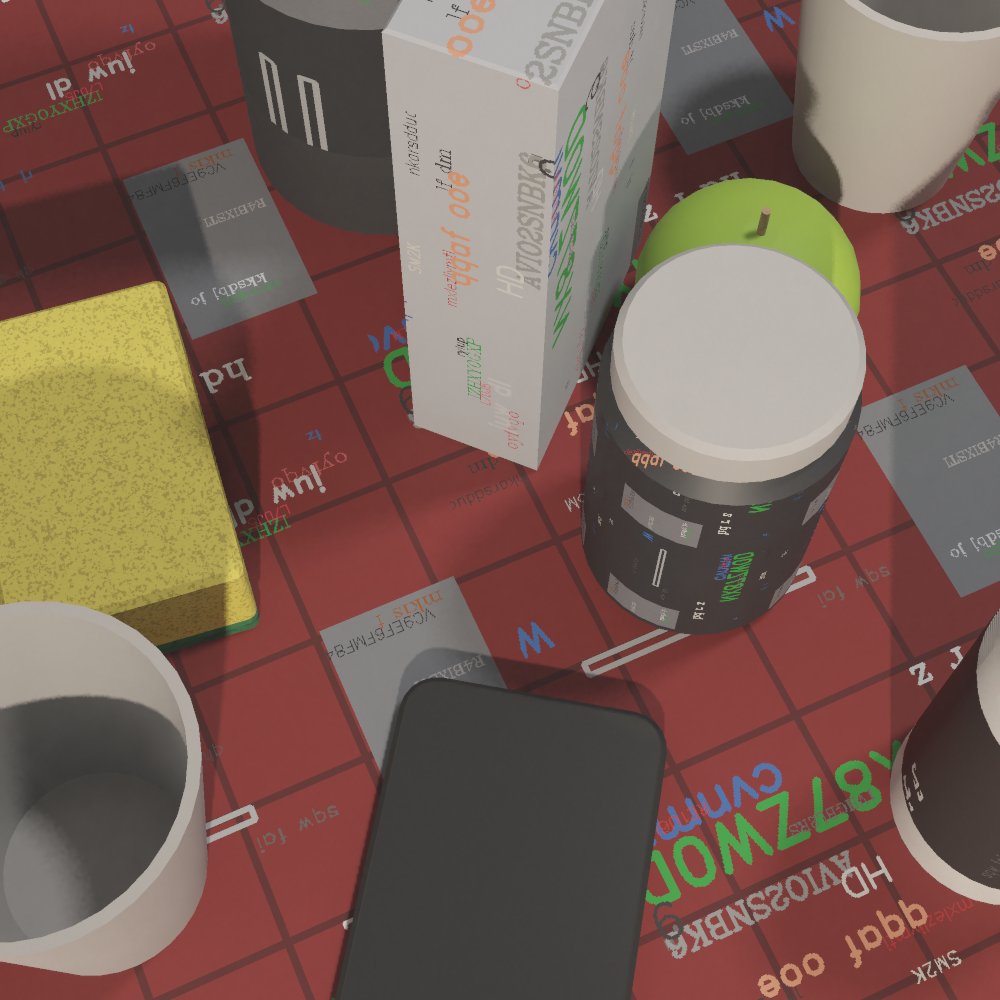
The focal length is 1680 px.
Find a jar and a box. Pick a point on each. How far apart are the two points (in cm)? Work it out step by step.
Jar: pixel (718, 434), depth ≈ 38.1 cm
Box: pixel (517, 198), depth ≈ 38.2 cm
Offset in the image plane ≈ 7.0 cm
Depth offset = 38.2 - 38.1 = 0.1 cm
Straight-line distance = sqrt(offset in the image plane^2 + depth offset^2) = sqrt(7.0^2 + 0.1^2) = 7.0 cm
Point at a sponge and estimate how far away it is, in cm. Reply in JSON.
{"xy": [115, 473], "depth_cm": 45.5}
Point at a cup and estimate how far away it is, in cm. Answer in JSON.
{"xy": [94, 793], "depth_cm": 45.2}
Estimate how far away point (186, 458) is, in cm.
45.7
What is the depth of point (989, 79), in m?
0.474
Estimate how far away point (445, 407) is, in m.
0.487
